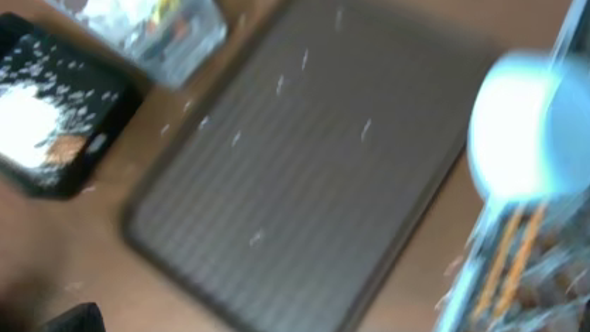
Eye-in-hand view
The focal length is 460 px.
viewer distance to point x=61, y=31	27.6 inches
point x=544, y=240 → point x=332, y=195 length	8.4 inches
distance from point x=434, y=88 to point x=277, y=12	8.9 inches
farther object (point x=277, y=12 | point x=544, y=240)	point x=277, y=12
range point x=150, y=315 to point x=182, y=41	12.2 inches
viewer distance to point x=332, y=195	19.2 inches
